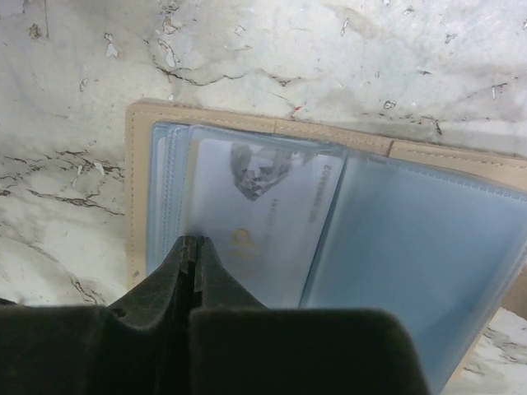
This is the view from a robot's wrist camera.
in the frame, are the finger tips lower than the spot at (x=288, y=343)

No.

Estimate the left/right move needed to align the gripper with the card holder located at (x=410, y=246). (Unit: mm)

Right 81 mm.

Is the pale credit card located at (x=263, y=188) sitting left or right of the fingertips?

Right.

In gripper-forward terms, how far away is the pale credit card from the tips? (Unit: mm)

12 mm.

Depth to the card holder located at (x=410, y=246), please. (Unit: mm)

134 mm.

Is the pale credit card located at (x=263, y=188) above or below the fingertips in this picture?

Above.

